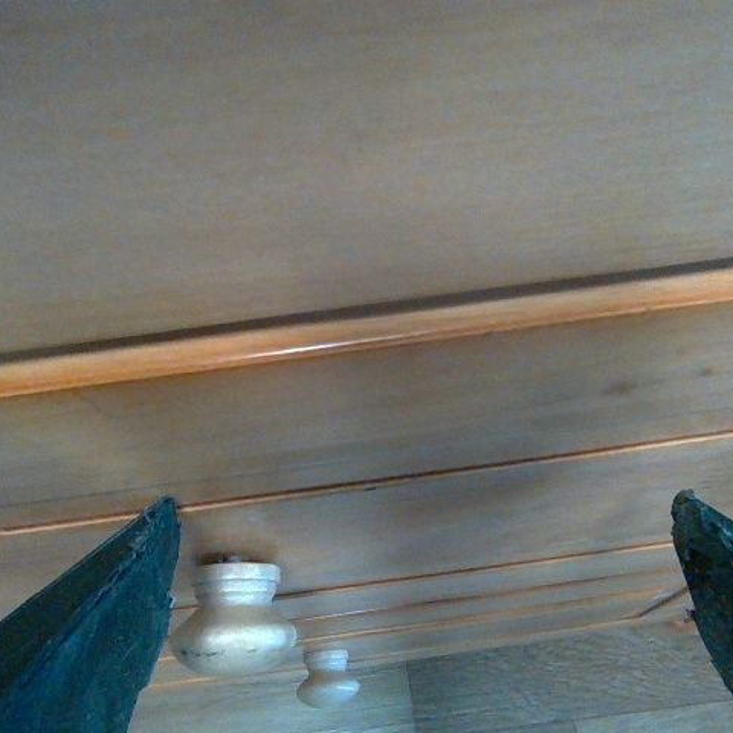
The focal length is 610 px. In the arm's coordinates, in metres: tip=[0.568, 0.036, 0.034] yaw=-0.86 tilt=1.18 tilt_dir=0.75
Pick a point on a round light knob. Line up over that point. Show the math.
Round light knob: at (235, 637)
Where the gripper would land: (412, 510)
Gap right in the image ≈ -0.034 m
Gap up in the image ≈ -0.015 m
Image right, in the arm's axes = (cos(yaw), sin(yaw)) = (cos(-0.86), sin(-0.86)) = (0.652, -0.758)
Image up, in the arm's axes = (-sin(yaw), cos(yaw)) = (0.758, 0.652)
Move = gap right × image right + gap up × image up = -0.034 × (0.652, -0.758) + (-0.015) × (0.758, 0.652) = (-0.034, 0.016) m
Target = tip + move = (0.568, 0.036) + (-0.034, 0.016) = (0.534, 0.052) m
Length of the move = √((-0.034)² + 0.016²) = 0.038 m
Lined up already (within 0.02 m)? 0.038 ≥ 0.02, so no
